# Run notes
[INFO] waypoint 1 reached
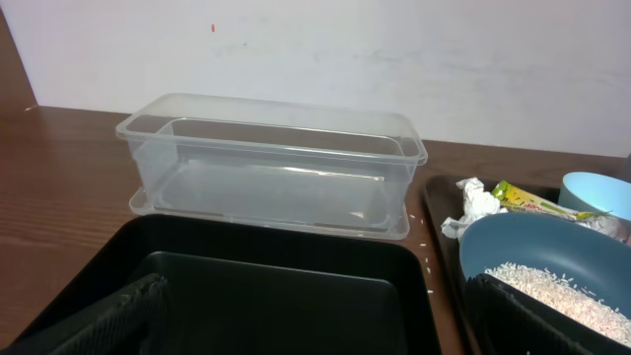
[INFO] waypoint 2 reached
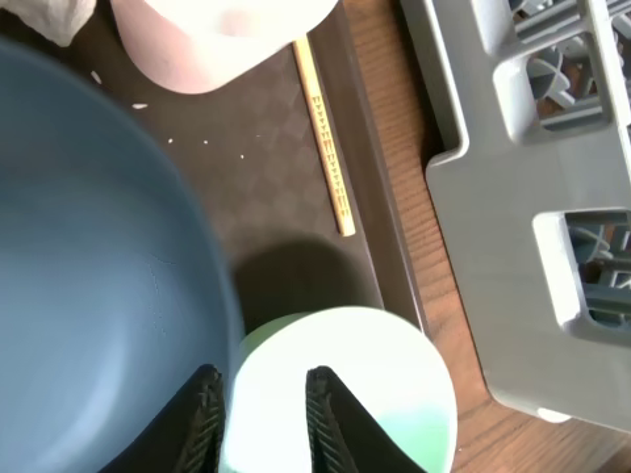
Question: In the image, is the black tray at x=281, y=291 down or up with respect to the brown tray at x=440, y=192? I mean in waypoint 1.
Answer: Down.

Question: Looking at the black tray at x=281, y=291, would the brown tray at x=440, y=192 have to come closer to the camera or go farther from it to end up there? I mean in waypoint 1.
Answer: Closer.

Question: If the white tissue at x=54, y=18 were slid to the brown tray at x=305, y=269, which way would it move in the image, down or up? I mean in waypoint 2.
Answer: Down.

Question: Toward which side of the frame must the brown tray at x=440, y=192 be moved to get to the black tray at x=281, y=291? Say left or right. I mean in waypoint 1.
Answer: Left.

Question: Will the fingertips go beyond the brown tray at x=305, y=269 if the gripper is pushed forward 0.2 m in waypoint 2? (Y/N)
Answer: Y.

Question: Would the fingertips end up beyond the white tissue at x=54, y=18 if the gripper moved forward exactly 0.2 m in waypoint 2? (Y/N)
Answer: Y.

